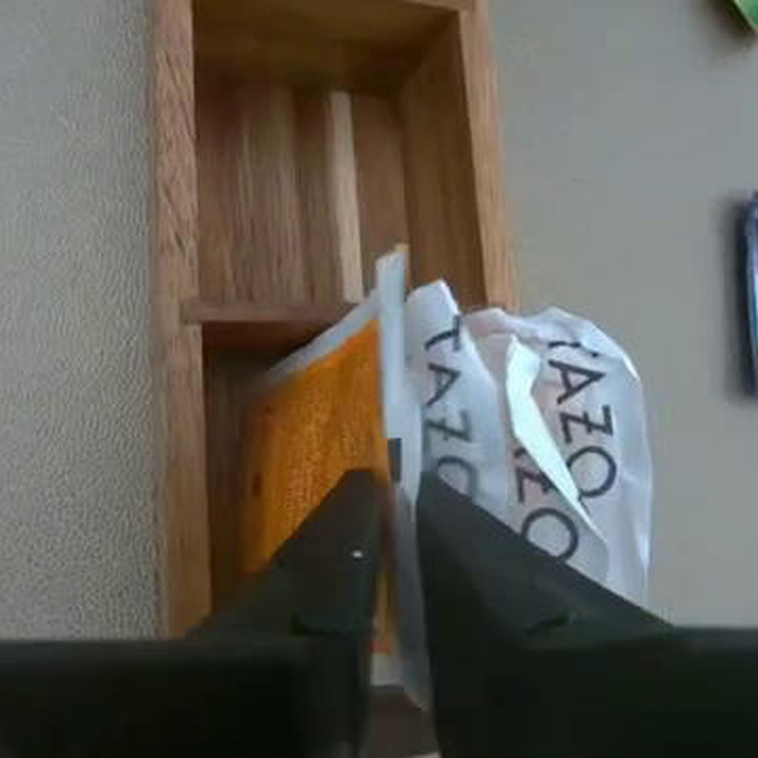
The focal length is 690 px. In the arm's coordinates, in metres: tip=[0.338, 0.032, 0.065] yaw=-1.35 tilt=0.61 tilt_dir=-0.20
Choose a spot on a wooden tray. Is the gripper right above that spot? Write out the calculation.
Wooden tray: pixel (329, 144)
Spot straight below the gripper: (293, 505)
Error right in the picture: about 0.006 m
Error up in the picture: about 0.099 m
Picture right, in the arm's axes = (cos(yaw), sin(yaw)) = (cos(-1.35), sin(-1.35)) = (0.219, -0.976)
Picture up, in the arm's axes = (-sin(yaw), cos(yaw)) = (0.976, 0.219)
Move = error right * picture right + error up * picture up = 0.006 * (0.219, -0.976) + 0.099 * (0.976, 0.219) = (0.098, 0.016) m
Target = tip + move = (0.338, 0.032) + (0.098, 0.016) = (0.436, 0.048) m
Length of the move = sqrt(0.098^2 + 0.016^2) = 0.099 m
Lined up (within 0.02 m)? 0.099 >= 0.02, so no
